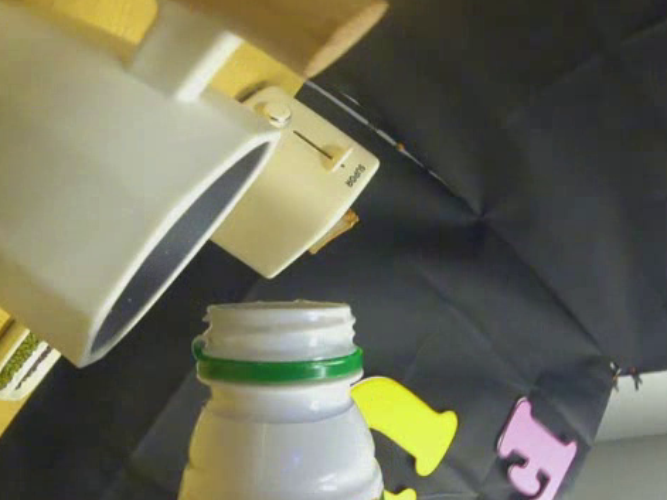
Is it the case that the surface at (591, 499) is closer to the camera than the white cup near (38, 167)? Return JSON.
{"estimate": false}
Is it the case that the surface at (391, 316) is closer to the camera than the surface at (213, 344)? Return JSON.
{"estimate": false}
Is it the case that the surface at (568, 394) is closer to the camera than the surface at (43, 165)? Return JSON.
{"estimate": false}
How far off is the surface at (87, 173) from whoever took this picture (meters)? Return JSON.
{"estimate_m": 0.07}
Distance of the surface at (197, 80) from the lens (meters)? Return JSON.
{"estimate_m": 0.08}
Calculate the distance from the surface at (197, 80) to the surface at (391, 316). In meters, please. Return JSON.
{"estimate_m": 0.97}
